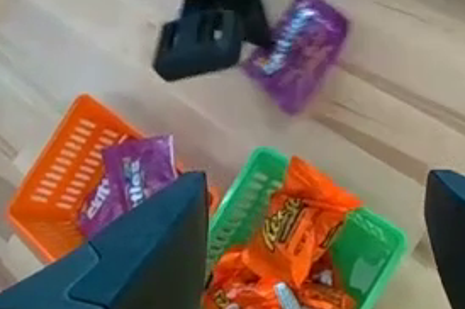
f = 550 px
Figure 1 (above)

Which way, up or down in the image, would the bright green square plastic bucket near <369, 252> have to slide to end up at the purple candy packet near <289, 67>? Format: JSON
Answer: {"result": "up"}
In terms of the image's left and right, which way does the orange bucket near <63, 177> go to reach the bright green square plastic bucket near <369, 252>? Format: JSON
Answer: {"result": "right"}
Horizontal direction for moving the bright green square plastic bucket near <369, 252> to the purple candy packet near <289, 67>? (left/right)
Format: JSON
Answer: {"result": "left"}
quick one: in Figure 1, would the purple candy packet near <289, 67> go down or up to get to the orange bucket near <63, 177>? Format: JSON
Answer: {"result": "down"}
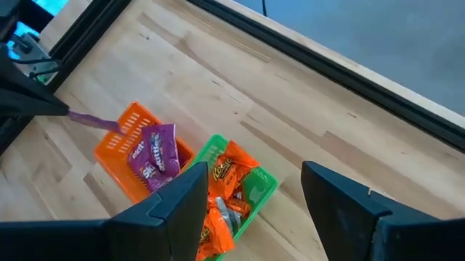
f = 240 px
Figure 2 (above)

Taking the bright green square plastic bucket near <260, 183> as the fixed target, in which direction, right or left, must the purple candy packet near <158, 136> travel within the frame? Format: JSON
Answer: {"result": "right"}
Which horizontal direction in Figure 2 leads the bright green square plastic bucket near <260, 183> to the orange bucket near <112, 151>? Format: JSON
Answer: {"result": "left"}
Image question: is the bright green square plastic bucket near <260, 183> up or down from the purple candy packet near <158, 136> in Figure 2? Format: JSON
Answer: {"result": "down"}
